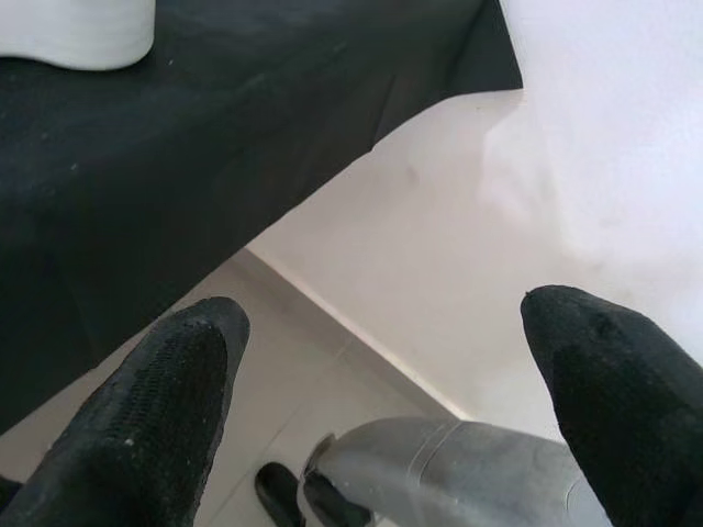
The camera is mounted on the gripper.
- I'd like the distance from the camera to the point at (647,500). (in cm)
- 6.5 cm
- Which object, the point at (411,395) or the point at (133,434), has more distance to the camera?
- the point at (411,395)
- What distance separates the point at (133,434) from the point at (523,19) in cm?
- 54.1 cm
- Let me know the depth of the point at (360,303). (in cm)
- 91.1 cm
- I need the actual distance from the point at (500,104) to the point at (647,500), not the on-screen one. (in cm)
- 53.8 cm
